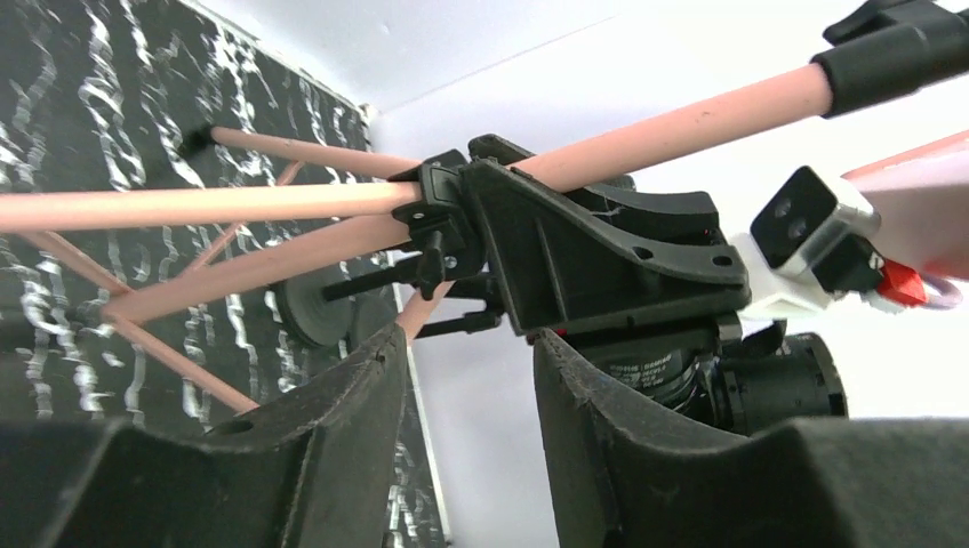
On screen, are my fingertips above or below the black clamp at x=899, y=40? Below.
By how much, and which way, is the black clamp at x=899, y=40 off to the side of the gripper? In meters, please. Right by 0.147 meters.
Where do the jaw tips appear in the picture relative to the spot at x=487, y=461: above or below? Above.
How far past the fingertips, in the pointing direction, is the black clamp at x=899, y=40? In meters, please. 0.087 meters.
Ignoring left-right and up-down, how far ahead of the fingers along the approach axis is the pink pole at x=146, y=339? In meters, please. 0.075 meters.
